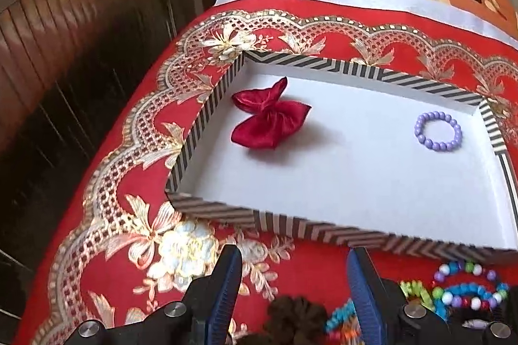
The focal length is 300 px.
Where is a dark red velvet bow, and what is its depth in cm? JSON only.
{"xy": [276, 119], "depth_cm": 29.5}
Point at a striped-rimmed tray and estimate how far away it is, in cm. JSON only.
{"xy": [354, 178], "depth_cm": 28.5}
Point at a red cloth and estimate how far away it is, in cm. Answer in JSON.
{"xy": [88, 274], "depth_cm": 21.8}
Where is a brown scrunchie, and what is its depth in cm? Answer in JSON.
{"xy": [290, 340], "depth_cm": 18.3}
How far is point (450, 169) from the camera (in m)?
0.297
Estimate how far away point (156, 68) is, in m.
0.394
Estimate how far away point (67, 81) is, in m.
0.341
